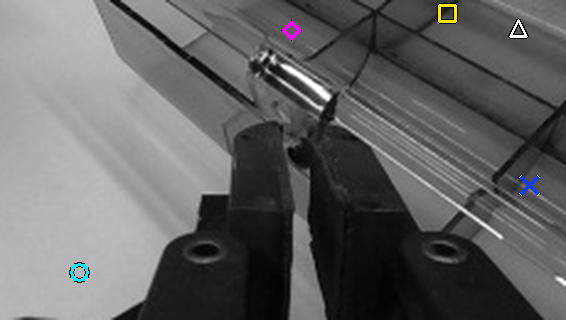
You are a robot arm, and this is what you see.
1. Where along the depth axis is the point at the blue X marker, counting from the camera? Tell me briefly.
The camera is 15.2 cm from the point at the blue X marker.
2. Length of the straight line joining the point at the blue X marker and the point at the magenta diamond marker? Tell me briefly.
That's roughly 9.6 cm.
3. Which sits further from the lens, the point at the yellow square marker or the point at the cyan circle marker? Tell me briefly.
The point at the yellow square marker is further away.
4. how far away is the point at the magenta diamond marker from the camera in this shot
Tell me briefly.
Close to 19.7 cm.
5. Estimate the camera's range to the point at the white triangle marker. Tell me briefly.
The point at the white triangle marker sits about 19.1 cm away.
